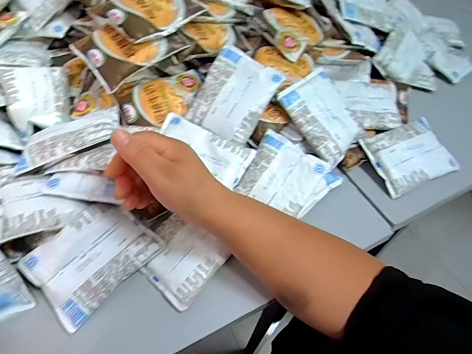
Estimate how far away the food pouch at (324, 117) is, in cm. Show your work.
Endpoints: (290, 85), (342, 159)
Actual span ≈ 13.1 cm
Span in the image = √((342 − 290)² + (159 − 85)²) = 90 px
Focal length ≈ 340 px
Depth = focal length × actual span ÷ span in the image = 340 × 13.1 ÷ 90 = 49.5 cm
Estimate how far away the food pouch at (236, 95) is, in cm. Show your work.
Endpoints: (255, 60), (213, 133)
Actual span ≈ 11.6 cm
Span in the image = √((255 − 213)² + (133 − 60)²) = 84 px
Depth = focal length × actual span ÷ span in the image = 340 × 11.6 ÷ 84 = 47.0 cm
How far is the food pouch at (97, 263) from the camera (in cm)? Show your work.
Endpoints: (53, 309), (143, 225)
Actual span ≈ 13.8 cm
Span in the image = √((143 − 53)² + (309 − 225)²) = 123 px
Depth = focal length × actual span ÷ span in the image = 340 × 13.8 ÷ 123 = 38.1 cm
